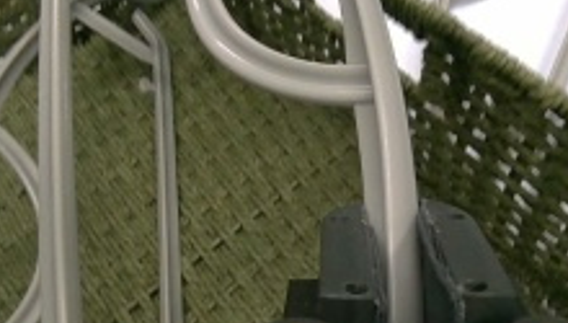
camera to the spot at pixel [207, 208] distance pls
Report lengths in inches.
11.8 inches
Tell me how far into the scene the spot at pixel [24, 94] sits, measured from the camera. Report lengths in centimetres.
35.9 centimetres
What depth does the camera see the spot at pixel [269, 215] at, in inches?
11.6 inches
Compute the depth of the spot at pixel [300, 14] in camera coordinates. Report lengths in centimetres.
29.0 centimetres
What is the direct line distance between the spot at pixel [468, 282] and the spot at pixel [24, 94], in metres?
0.342 metres
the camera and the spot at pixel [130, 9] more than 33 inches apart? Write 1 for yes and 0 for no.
0
